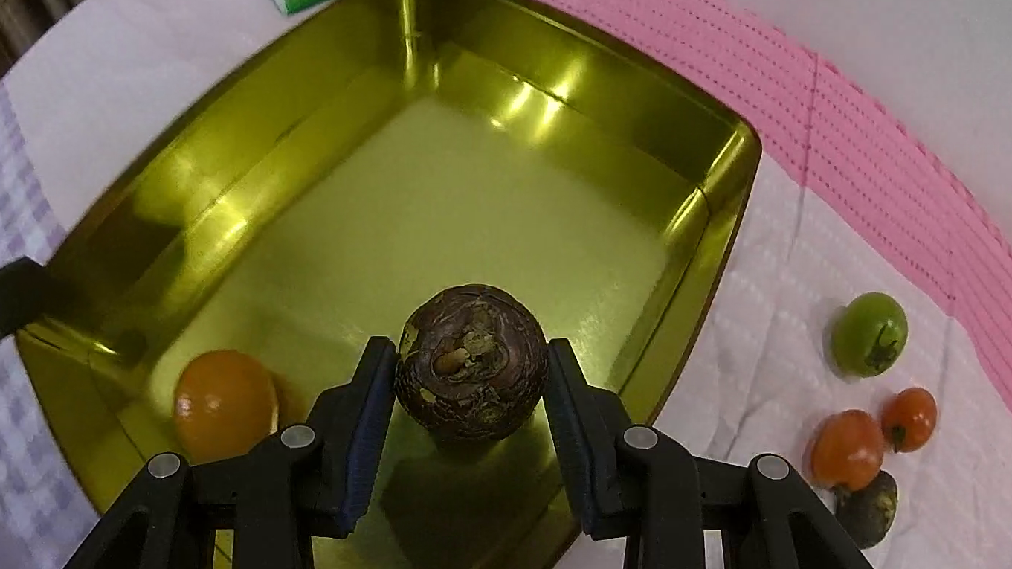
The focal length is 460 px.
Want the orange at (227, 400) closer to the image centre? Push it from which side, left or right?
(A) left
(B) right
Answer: (A)
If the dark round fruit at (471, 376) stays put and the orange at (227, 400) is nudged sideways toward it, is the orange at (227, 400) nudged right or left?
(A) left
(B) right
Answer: (B)
